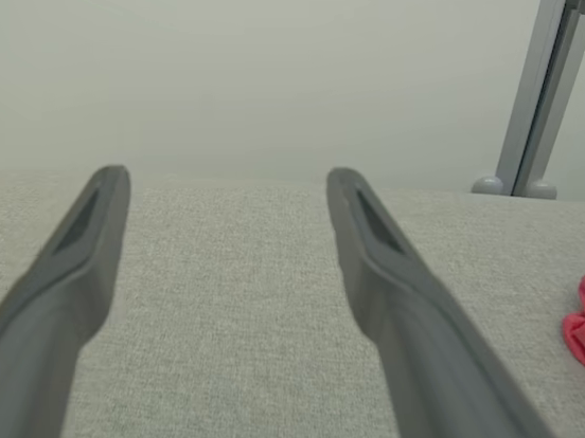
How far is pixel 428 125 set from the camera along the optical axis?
693 mm

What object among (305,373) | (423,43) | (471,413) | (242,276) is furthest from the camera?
(423,43)

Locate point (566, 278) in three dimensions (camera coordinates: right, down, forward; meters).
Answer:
(0.169, 0.036, 0.342)

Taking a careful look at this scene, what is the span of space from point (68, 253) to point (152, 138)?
2.199 feet

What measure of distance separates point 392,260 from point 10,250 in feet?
1.056

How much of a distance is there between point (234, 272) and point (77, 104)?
0.495 meters

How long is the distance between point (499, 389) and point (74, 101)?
73.0cm

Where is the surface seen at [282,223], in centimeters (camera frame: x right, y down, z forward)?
(-0.7, 0.3, 38.0)

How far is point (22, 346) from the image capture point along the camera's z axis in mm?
66

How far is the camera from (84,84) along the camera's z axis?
67.9 cm

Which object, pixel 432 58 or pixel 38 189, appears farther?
pixel 432 58

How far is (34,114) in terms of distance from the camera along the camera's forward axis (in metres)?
0.706

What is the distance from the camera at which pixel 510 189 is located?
744mm

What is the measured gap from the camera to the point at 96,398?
0.242 metres

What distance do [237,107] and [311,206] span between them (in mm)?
326

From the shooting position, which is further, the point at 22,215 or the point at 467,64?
the point at 467,64

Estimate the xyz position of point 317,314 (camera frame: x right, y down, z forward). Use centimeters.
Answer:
(1.4, 5.2, 29.7)

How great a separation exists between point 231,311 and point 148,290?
0.052 m

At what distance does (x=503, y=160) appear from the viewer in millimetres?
720

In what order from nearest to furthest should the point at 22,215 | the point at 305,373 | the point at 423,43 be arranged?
1. the point at 305,373
2. the point at 22,215
3. the point at 423,43

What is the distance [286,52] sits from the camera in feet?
2.120

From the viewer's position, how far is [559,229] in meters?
0.402
